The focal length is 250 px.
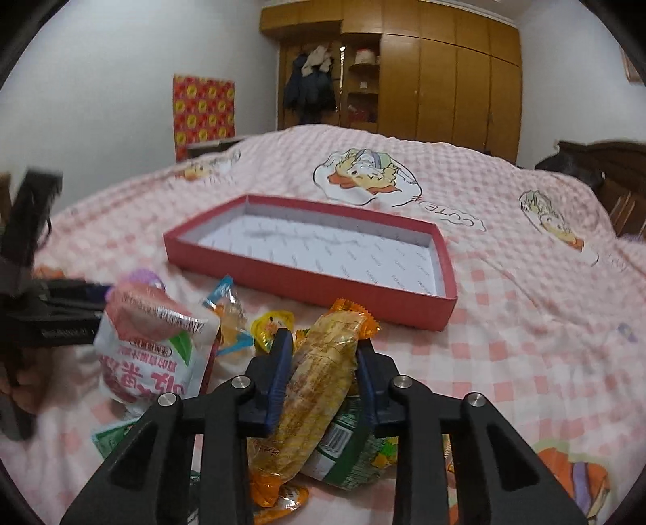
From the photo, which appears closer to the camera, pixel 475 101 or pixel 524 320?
pixel 524 320

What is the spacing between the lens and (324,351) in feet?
0.332

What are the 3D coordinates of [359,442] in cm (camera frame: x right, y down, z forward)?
(1.7, 8.0, 9.5)

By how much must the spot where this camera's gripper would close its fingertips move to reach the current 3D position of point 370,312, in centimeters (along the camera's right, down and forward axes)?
(3.3, -0.6, 5.2)

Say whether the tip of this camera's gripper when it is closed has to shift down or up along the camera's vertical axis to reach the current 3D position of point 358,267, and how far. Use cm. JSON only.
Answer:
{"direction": "up", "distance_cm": 4.0}

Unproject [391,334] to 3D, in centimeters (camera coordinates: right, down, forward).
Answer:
(5.1, 4.8, 17.9)

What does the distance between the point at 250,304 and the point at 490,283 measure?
0.243 metres

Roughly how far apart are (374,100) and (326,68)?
734 mm

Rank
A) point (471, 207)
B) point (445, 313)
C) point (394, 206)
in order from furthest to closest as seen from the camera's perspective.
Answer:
point (471, 207), point (394, 206), point (445, 313)

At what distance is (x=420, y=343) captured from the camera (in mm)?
171

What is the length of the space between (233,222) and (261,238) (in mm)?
73

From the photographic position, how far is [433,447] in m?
0.048

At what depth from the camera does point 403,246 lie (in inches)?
11.98

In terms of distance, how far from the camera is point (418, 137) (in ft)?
7.223

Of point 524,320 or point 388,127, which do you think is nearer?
point 524,320

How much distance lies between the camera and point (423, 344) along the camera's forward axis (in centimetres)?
17.1

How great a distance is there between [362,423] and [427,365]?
0.078m

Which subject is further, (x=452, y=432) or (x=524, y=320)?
(x=524, y=320)

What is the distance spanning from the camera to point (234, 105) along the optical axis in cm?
211.7

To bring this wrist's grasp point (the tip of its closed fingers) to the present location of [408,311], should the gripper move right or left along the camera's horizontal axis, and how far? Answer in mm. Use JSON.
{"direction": "right", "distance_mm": 60}

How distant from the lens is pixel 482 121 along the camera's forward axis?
6.133ft

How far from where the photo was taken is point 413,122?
213.1 cm

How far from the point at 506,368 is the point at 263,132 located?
3386 mm

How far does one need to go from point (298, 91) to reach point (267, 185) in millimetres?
2856

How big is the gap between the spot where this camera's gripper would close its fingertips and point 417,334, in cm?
8.7

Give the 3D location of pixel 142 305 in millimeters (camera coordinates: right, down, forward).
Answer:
(-98, 19, 107)

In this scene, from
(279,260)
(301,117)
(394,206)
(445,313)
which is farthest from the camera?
(301,117)
